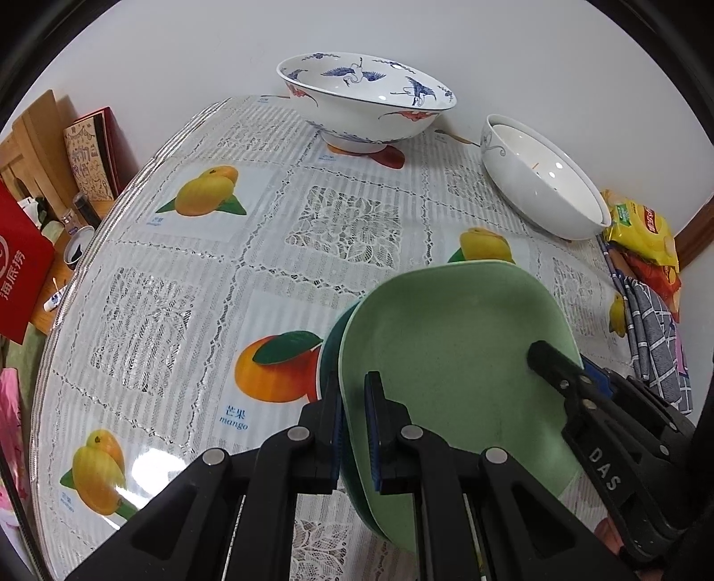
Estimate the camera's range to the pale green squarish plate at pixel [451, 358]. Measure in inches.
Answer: 5.8 inches.
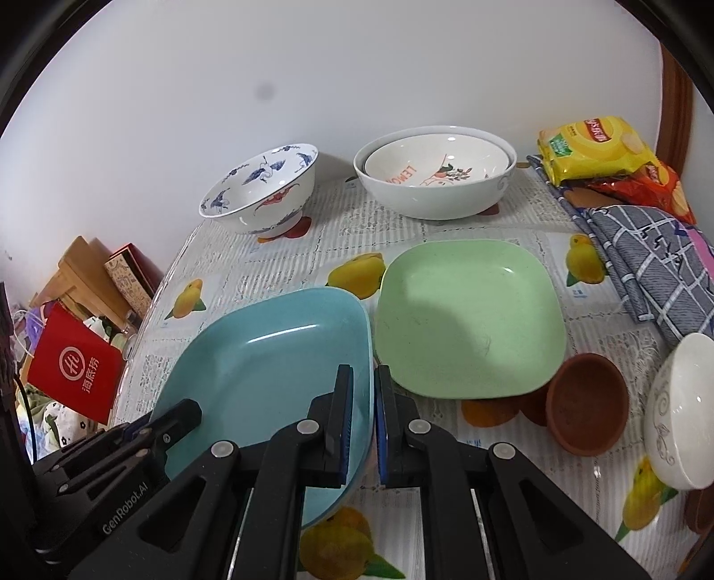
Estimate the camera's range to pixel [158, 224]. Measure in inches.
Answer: 19.5 inches.
